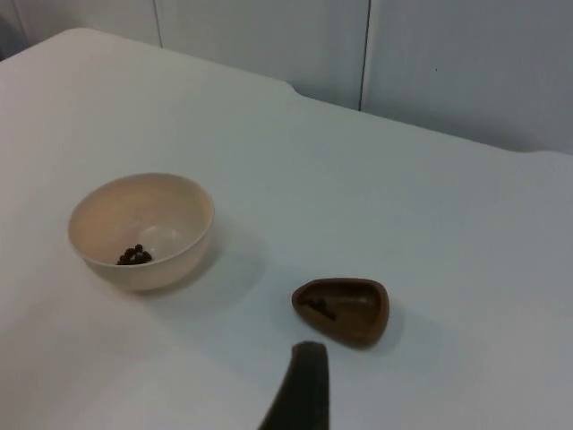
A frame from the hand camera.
Q: What distance is there between the point at 48,274 and the point at 485,139?
Options: 280 centimeters | 101 centimeters | 168 centimeters | 61 centimeters
A: 61 centimeters
Q: How far off is the point at 171,93 from the point at 423,292?
Options: 54 centimeters | 83 centimeters
A: 54 centimeters
Q: I'd like the distance from the camera to the point at 423,292.
Options: 57 centimeters | 119 centimeters
A: 57 centimeters
Q: Tell me how far it is between the point at 115,253 and the point at 27,339.
Options: 26 centimeters | 12 centimeters | 6 centimeters
A: 12 centimeters
